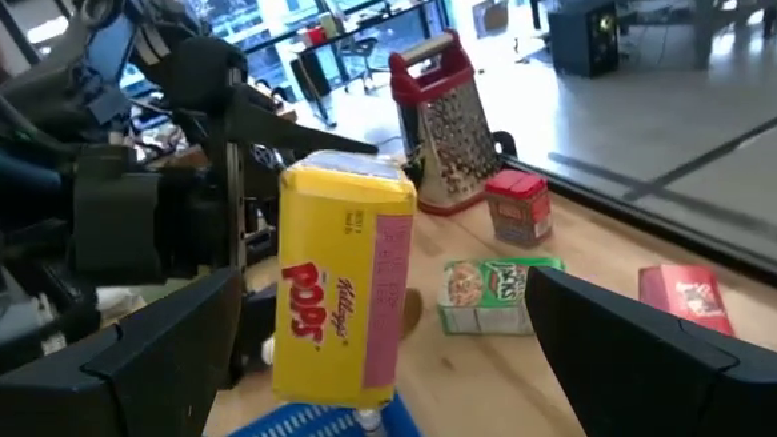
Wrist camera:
The end effector points straight at the yellow carton at (348,197) after shifting twelve millimetres to the left and twenty millimetres up.
The end effector points straight at the red carton at (680,291) after shifting one hundred eighty-eight millimetres to the right and eighty millimetres down.
Looking through the camera, the red carton at (680,291) is about two hundred sixty-two millimetres away.
